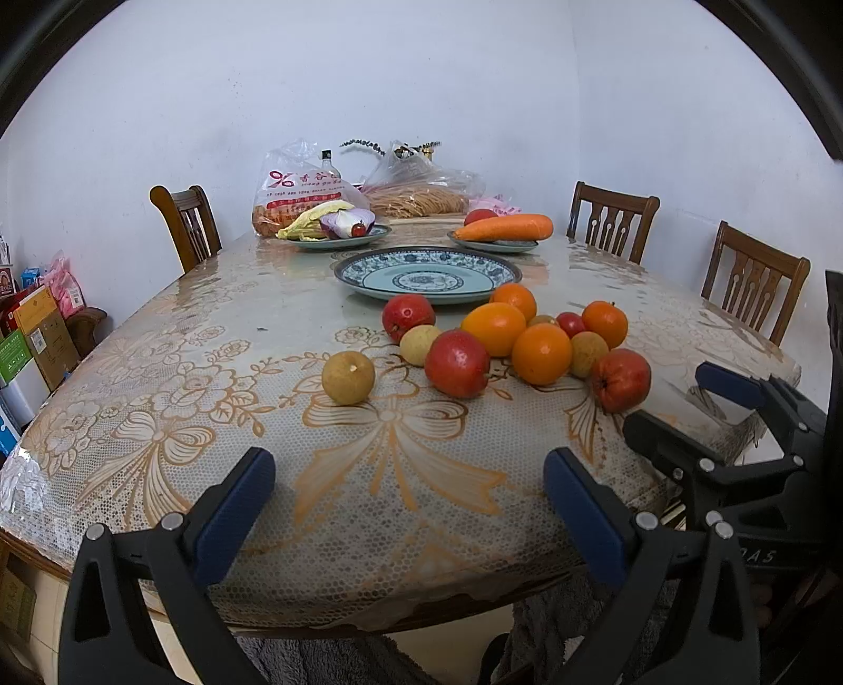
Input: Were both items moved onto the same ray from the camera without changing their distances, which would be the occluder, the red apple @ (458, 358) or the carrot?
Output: the red apple
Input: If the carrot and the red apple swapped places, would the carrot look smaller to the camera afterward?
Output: no
